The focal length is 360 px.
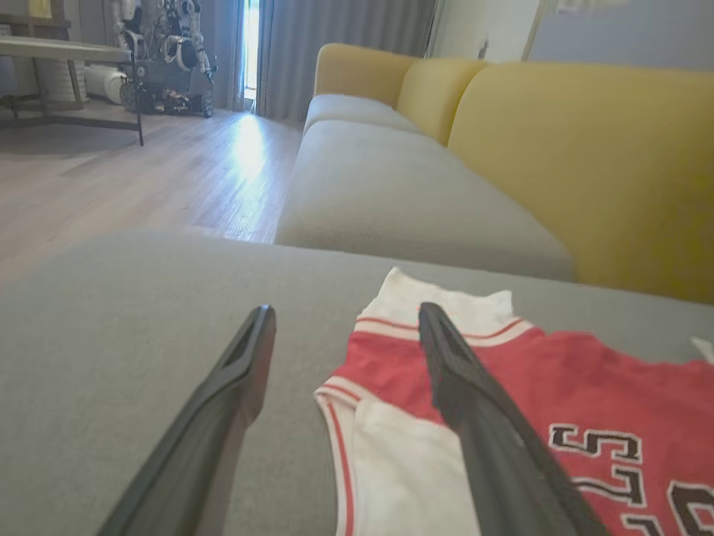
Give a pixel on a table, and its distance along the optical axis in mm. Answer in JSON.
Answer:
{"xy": [18, 52], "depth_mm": 1406}

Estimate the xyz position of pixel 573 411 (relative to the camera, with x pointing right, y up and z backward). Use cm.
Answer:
(15.7, -10.4, -26.2)

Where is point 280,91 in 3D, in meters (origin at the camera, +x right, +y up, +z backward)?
(-0.710, 1.636, -3.416)

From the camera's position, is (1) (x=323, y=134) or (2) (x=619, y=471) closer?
(2) (x=619, y=471)

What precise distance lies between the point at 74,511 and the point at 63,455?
3.5 cm

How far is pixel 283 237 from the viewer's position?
26.10 inches

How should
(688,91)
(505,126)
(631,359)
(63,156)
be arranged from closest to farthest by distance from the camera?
1. (631,359)
2. (688,91)
3. (505,126)
4. (63,156)

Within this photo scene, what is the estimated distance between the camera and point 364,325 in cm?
30.4

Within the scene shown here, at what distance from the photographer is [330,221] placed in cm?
62.8

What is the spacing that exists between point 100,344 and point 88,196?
4.502 feet

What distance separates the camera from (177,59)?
2.82 meters

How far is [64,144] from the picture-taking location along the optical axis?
177.3 centimetres

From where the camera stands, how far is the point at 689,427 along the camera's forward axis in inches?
10.39

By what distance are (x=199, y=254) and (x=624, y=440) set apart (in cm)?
41.2

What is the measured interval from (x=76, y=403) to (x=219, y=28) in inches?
147.05

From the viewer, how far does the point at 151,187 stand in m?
1.50

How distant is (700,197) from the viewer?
0.58 m

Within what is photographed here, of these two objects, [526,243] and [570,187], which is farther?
[570,187]
